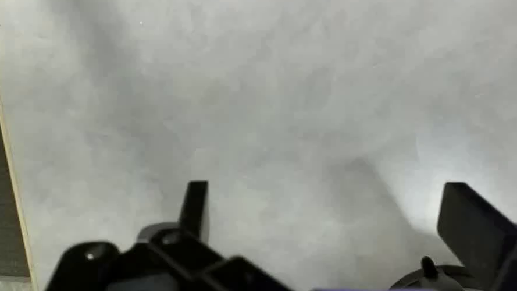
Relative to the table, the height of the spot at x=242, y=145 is 0 mm.
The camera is 481 mm above the table.
